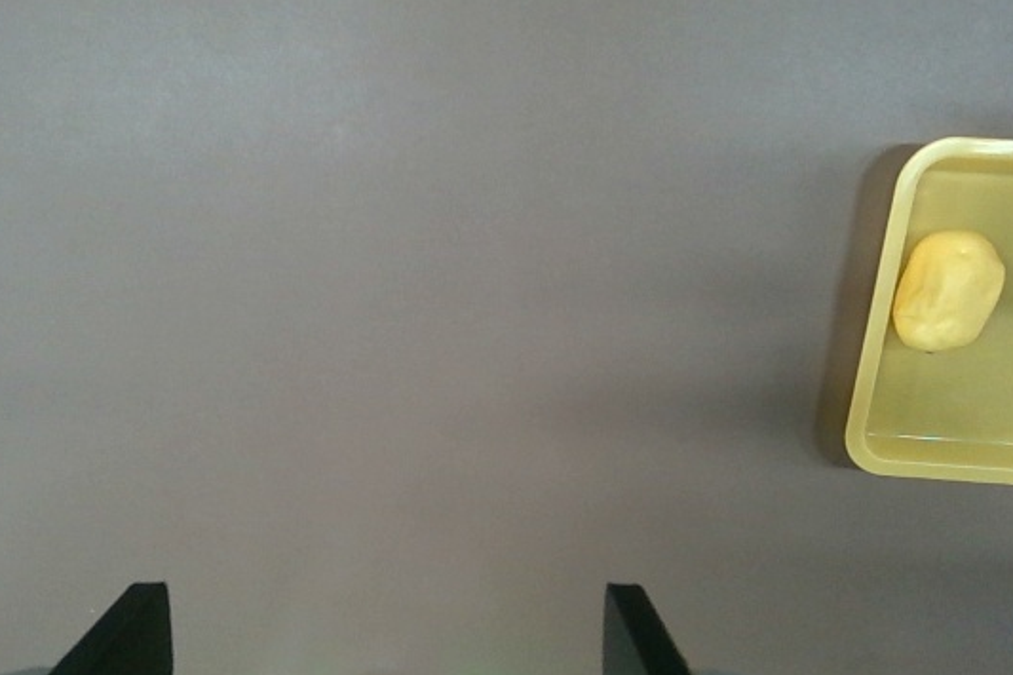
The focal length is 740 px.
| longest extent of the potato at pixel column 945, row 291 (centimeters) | 9 |
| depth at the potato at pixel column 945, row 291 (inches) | 21 |
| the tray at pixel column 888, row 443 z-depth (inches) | 24 |
